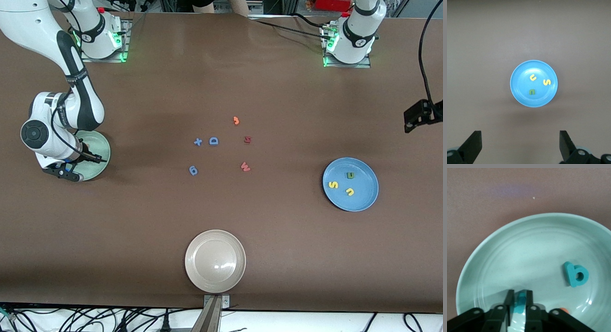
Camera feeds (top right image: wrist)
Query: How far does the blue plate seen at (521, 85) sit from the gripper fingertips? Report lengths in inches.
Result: 16.0 in away.
